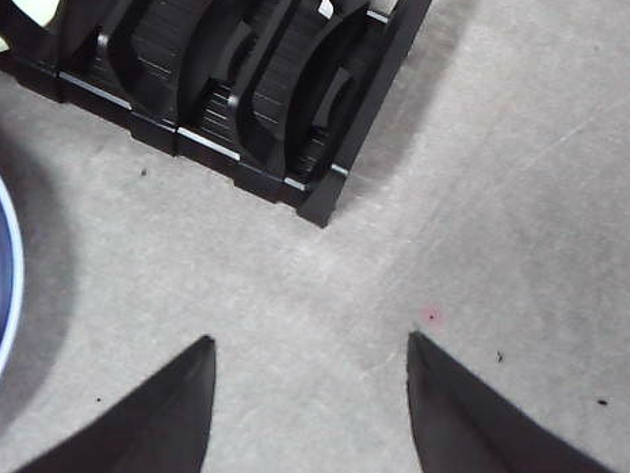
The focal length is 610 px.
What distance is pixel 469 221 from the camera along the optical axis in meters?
0.316

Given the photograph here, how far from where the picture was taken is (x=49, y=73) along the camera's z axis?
0.287m

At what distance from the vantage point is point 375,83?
0.798ft

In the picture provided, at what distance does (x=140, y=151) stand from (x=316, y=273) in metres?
0.108

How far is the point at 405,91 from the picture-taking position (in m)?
0.329

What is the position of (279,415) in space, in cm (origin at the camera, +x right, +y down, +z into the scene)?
(-1.6, 8.2, 28.6)

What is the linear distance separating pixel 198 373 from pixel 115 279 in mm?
201

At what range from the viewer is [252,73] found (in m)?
0.240

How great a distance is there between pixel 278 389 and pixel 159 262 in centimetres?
8.3

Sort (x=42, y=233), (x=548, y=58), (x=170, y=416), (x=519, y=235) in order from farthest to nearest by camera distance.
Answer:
(x=548, y=58)
(x=519, y=235)
(x=42, y=233)
(x=170, y=416)

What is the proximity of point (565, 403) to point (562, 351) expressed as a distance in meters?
0.024

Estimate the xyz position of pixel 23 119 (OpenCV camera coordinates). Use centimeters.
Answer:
(-14.6, -5.9, 30.5)

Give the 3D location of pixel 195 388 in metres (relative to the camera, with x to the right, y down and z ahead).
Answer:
(-0.020, 0.026, 0.104)

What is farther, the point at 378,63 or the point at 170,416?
the point at 378,63

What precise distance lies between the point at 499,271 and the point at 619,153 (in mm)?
98

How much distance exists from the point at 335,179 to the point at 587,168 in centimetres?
16.5

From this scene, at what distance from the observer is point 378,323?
300 mm

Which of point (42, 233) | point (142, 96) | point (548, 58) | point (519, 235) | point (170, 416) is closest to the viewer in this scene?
point (170, 416)

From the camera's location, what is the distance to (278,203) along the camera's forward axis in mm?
308

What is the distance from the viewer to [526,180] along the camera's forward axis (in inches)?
12.76

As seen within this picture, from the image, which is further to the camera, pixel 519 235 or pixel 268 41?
pixel 519 235

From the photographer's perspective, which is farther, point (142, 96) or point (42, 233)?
point (42, 233)

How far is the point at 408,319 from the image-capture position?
0.990 ft
